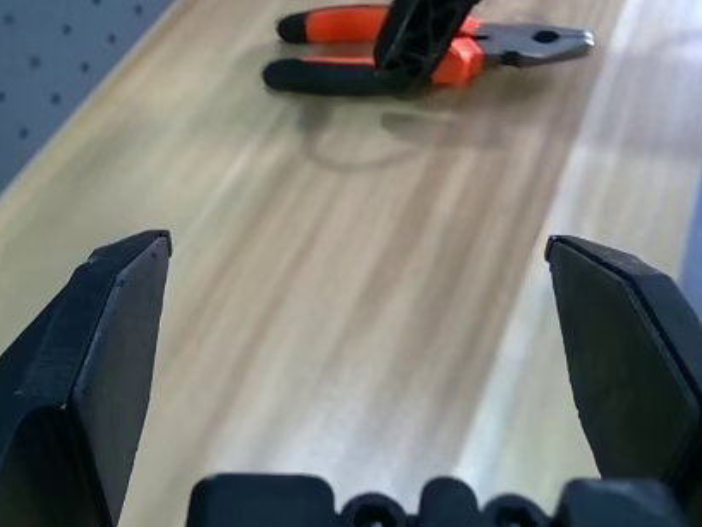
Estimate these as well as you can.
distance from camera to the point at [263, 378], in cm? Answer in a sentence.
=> Measured from the camera, the point at [263, 378] is 25.5 cm away.
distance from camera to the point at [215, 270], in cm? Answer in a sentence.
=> Measured from the camera, the point at [215, 270] is 28.2 cm away.
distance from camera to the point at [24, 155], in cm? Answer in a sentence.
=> Measured from the camera, the point at [24, 155] is 31.2 cm away.
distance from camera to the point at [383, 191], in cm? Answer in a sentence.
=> Measured from the camera, the point at [383, 191] is 29.7 cm away.
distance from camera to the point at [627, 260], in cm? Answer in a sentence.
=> Measured from the camera, the point at [627, 260] is 10.9 cm away.
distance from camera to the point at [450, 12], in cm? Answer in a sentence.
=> Measured from the camera, the point at [450, 12] is 28.2 cm away.
